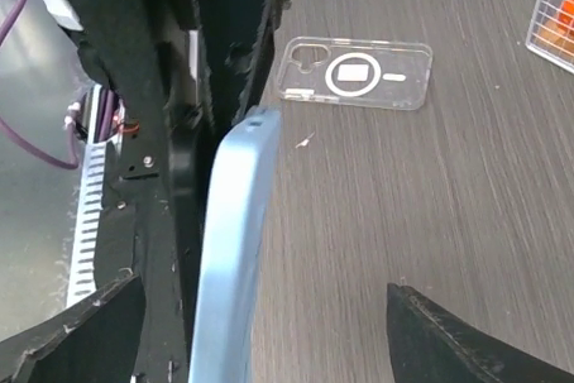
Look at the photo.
Along the line the hand is pointing, how far ahead of the fingertips does the phone case at [242, 171] lie, in inches? No need to be exact. Digits only. -> 1
